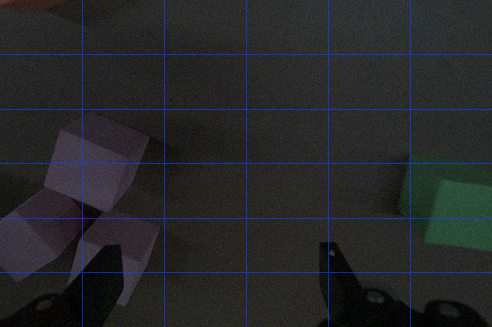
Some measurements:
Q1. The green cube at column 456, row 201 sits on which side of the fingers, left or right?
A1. Right

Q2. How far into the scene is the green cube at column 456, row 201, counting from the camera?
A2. About 10.7 inches

